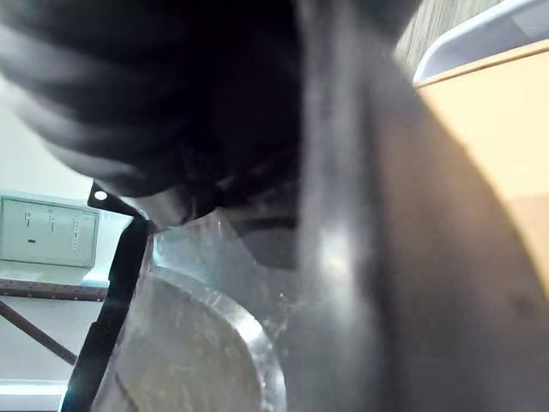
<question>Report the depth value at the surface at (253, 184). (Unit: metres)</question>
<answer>Depth: 0.090 metres.</answer>
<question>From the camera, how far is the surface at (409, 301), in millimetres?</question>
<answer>About 84 millimetres from the camera.</answer>
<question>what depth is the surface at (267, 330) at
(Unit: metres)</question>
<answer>About 0.085 metres from the camera.</answer>
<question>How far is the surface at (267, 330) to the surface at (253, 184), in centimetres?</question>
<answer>It comes to 4.7 centimetres.</answer>
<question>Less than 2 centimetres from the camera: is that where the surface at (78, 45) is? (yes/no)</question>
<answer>no</answer>
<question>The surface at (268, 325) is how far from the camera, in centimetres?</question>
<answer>It's about 8.5 centimetres away.</answer>
